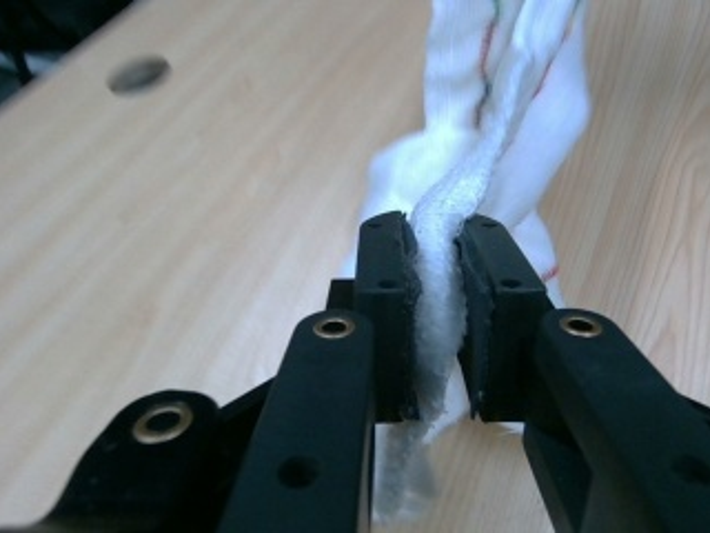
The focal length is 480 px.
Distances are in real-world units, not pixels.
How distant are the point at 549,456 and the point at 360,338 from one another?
3.4 centimetres

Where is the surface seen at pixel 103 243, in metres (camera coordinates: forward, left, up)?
(0.290, 0.144, 0.014)

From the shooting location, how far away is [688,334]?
0.19m

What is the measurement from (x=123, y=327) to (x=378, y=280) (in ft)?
0.68

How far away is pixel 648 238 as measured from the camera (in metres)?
0.22

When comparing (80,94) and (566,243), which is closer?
(566,243)

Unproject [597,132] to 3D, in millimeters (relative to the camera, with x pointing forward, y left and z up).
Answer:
(271, -143, 79)

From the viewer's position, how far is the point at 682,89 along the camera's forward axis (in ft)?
0.91

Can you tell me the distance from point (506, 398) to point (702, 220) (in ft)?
0.69

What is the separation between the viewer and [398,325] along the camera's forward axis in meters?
0.08

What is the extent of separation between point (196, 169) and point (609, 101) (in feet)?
0.86

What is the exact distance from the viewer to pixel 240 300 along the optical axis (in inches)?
9.75

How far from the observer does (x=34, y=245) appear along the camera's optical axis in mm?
298

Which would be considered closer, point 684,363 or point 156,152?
point 684,363

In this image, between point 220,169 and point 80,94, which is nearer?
point 220,169

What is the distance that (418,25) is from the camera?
0.37 m

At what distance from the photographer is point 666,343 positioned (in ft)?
0.64

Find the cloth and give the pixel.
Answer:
[500, 101]
